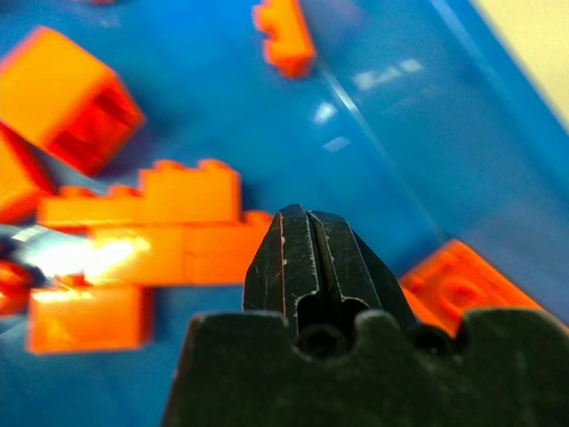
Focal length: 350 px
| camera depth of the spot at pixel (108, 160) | 12 centimetres |
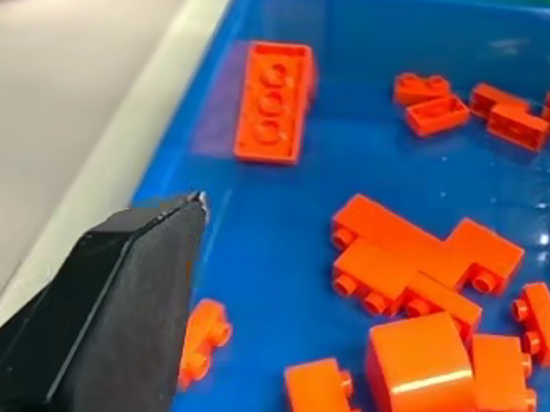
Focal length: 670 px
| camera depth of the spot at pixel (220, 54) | 29 centimetres |
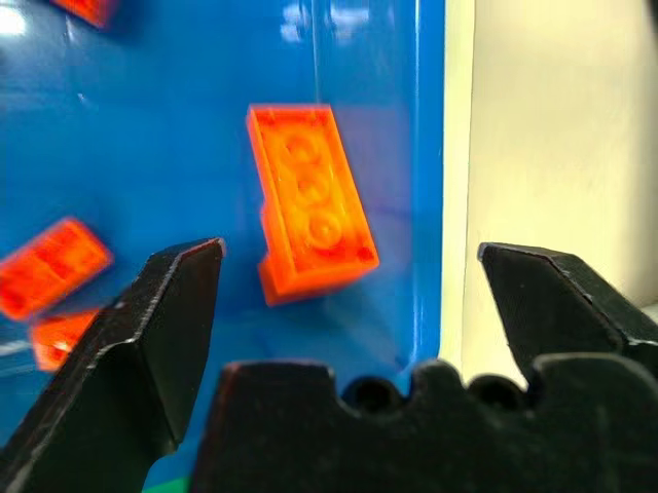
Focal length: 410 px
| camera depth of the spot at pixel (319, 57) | 16 centimetres |
